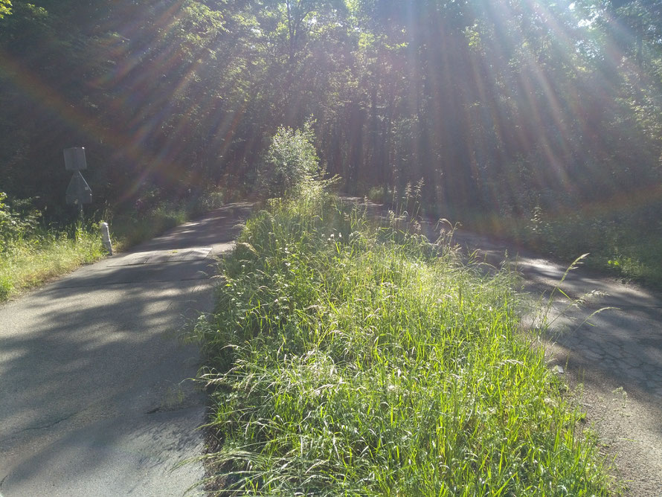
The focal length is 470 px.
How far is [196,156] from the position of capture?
90.5 feet

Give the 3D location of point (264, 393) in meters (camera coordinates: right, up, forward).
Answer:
(-0.53, -1.15, 3.74)

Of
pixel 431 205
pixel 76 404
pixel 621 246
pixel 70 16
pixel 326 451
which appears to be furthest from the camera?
pixel 431 205

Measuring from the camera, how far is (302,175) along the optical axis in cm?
1258

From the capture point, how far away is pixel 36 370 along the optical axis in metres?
4.94

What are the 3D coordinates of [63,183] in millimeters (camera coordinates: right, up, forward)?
(-9837, 2394, 17453)

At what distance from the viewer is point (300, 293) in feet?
17.6

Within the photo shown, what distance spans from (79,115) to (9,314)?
42.3ft

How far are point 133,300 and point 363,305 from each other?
4.44m

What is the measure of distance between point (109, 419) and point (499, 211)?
15656mm

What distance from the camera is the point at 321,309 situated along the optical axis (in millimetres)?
4691

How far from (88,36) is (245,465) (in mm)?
18288

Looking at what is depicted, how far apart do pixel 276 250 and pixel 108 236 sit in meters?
8.05

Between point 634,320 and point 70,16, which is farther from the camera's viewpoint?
point 70,16

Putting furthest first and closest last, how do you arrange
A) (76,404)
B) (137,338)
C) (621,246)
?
(621,246) → (137,338) → (76,404)

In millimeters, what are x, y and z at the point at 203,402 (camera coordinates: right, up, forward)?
(-1129, -1360, 4199)

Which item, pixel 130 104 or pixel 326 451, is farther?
pixel 130 104

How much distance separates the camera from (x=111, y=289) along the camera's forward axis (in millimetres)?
8383

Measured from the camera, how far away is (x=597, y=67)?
16250mm

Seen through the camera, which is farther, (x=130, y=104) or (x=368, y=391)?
(x=130, y=104)

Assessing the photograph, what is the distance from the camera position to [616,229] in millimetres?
11898

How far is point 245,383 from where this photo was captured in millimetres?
3809

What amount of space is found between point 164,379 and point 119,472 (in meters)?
1.47
